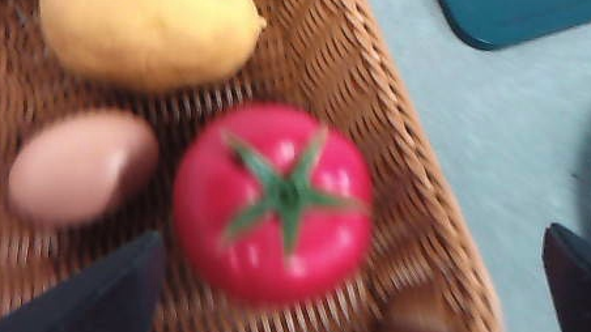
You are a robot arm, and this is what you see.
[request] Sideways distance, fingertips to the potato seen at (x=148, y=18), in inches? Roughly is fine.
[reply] 4 in to the left
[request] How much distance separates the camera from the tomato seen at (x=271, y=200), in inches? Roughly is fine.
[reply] 9 in
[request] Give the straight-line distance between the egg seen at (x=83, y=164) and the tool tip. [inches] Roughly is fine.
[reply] 7 in
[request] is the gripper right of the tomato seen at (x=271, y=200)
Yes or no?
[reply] Yes
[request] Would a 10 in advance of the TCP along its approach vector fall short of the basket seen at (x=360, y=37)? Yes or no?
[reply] No
